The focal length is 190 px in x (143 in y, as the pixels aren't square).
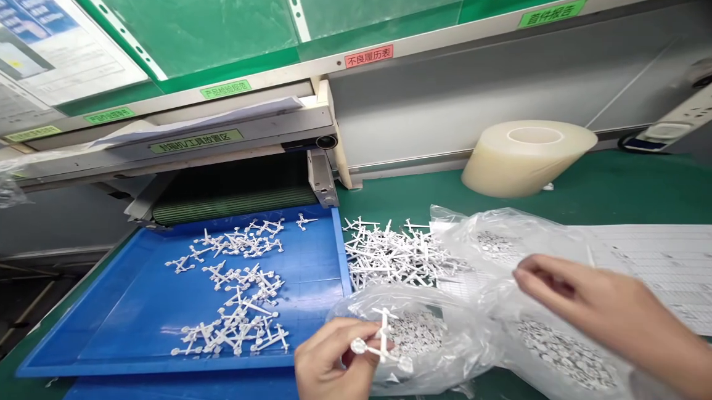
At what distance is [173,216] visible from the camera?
401 mm

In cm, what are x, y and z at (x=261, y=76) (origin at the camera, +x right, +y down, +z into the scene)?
(-15.3, -26.5, 29.5)

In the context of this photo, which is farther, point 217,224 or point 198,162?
point 217,224

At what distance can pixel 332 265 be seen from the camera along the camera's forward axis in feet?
1.38

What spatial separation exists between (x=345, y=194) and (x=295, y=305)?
0.37 meters

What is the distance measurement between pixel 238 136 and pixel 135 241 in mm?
555

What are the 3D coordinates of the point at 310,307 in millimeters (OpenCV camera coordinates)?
(-85, 268, 354)

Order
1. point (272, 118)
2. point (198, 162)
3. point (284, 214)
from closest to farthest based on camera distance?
point (272, 118)
point (198, 162)
point (284, 214)

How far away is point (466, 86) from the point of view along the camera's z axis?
513 mm

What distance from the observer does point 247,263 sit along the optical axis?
0.44 meters

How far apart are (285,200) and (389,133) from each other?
0.34m

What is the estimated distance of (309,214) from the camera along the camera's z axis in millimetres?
525

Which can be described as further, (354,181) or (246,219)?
(354,181)

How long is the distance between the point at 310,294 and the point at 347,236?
0.18 meters

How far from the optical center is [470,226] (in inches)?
14.18

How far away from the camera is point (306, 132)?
9.84 inches

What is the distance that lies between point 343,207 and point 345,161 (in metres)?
0.17

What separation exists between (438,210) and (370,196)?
182mm

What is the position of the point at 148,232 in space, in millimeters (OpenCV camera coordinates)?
(-599, 125, 481)

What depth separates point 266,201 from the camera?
1.332 ft

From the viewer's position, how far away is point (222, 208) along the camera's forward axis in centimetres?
40.3

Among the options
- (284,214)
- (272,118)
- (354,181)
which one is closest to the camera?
(272,118)
